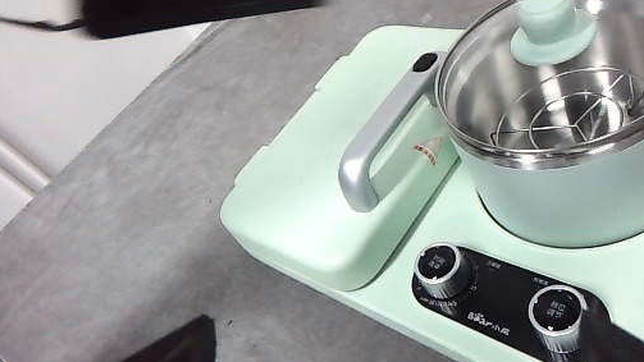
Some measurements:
the control dials at (441, 269) L/R of the jaws:
right
the control dials at (441, 269) forward separation from the fingertips along the tool axis (cm):
23
